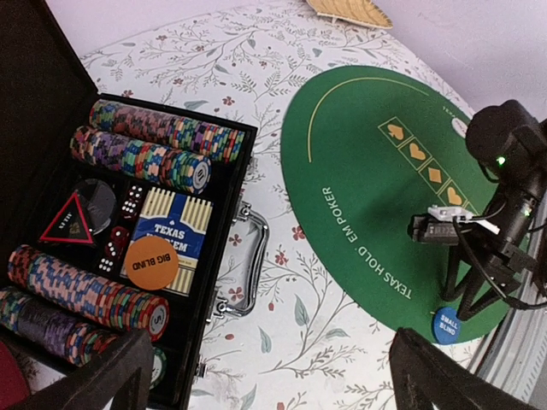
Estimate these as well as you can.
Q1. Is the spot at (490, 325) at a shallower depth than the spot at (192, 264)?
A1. No

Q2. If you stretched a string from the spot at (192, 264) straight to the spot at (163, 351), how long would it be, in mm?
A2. About 82 millimeters

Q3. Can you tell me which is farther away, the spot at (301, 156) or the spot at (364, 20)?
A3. The spot at (364, 20)

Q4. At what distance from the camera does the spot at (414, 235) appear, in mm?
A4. About 270 millimeters

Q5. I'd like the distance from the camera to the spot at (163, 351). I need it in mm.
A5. About 214 millimeters

